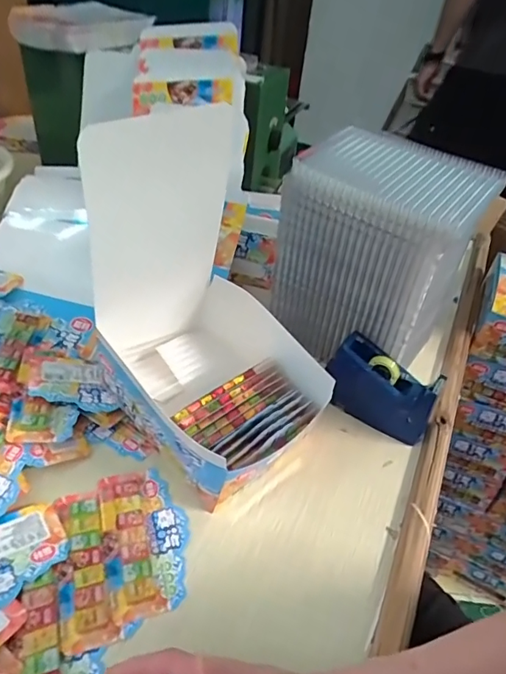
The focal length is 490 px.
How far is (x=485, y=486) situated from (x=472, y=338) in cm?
32.6

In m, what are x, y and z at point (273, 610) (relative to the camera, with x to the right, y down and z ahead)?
(0.018, 0.247, 0.439)

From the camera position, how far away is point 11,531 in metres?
0.450

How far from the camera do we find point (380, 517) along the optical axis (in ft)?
1.681

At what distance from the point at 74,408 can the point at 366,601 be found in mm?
358

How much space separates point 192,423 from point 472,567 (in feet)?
2.802

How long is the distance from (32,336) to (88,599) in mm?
337

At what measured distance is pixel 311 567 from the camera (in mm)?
465

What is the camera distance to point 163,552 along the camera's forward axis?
46.4 centimetres

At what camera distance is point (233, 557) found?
466 millimetres

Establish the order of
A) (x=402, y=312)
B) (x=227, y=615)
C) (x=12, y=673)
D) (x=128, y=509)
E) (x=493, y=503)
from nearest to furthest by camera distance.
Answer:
(x=12, y=673), (x=227, y=615), (x=128, y=509), (x=402, y=312), (x=493, y=503)

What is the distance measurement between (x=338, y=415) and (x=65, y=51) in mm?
705

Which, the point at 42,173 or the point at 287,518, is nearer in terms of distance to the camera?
the point at 287,518

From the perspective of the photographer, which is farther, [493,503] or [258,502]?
[493,503]

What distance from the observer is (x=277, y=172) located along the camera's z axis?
1.031 meters

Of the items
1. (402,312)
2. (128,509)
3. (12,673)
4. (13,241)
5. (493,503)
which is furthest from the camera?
(493,503)

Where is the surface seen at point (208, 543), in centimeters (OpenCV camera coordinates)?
(-4.3, 20.1, 47.3)

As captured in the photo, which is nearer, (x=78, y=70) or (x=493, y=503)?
(x=78, y=70)

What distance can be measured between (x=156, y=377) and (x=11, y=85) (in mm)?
1025

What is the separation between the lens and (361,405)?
1.946 feet

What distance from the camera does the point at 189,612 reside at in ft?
1.409

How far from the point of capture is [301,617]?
0.437 m

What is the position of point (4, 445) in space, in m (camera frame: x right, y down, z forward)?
(-0.254, 0.111, 0.497)
